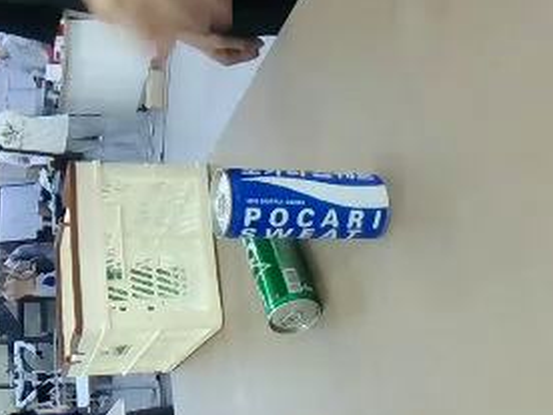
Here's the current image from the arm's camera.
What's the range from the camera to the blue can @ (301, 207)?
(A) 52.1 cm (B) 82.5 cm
(A)

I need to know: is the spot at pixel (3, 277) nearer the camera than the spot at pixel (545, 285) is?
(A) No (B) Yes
(A)

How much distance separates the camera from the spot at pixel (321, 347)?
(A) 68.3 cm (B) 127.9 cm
(A)

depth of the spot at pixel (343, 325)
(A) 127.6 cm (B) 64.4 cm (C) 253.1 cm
(B)

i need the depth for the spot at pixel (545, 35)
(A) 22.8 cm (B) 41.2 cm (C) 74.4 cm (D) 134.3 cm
(B)

